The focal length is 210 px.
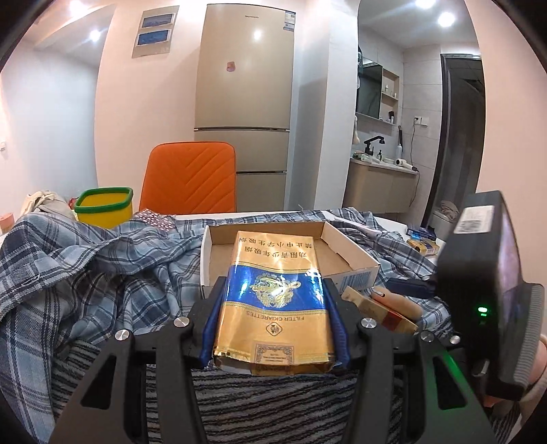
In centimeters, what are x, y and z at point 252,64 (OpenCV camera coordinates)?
(-10.6, -86.3, 86.0)

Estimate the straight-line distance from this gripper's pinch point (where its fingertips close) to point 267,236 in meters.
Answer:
0.03

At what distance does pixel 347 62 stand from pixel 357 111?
0.61 metres

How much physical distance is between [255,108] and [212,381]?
1.14 meters

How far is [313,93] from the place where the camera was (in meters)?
1.25

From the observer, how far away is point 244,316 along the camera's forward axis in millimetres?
87

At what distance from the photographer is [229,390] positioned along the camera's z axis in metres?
0.12

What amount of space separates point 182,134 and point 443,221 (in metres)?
2.71

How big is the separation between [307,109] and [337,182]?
588 mm

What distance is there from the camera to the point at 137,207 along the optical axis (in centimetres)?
149.0

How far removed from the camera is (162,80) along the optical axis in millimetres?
1113

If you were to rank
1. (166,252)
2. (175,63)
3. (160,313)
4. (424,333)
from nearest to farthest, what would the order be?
(424,333), (160,313), (166,252), (175,63)

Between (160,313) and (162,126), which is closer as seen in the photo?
(160,313)

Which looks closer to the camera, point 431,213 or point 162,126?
point 162,126

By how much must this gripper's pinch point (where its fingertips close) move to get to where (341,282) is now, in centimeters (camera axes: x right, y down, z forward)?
(9.0, 3.6, 12.7)

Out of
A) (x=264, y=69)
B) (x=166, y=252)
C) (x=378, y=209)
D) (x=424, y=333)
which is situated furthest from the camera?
(x=378, y=209)

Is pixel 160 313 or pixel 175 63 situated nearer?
pixel 160 313

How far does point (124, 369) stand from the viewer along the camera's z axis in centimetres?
4.5

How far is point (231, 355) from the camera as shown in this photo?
7.1cm

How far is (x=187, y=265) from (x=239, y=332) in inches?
10.84

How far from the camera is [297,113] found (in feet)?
4.98

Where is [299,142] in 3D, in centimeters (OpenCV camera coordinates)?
(21.5, -66.6, 154.4)

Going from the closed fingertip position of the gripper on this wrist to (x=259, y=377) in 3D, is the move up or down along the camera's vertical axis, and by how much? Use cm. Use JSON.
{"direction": "down", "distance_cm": 8.4}

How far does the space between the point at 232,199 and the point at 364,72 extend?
181.0cm

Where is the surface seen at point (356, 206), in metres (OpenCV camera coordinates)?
(0.643, -0.167, 1.517)

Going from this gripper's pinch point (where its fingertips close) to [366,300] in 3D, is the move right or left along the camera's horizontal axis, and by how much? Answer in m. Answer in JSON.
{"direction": "right", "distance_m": 0.090}

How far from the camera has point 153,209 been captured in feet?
2.23
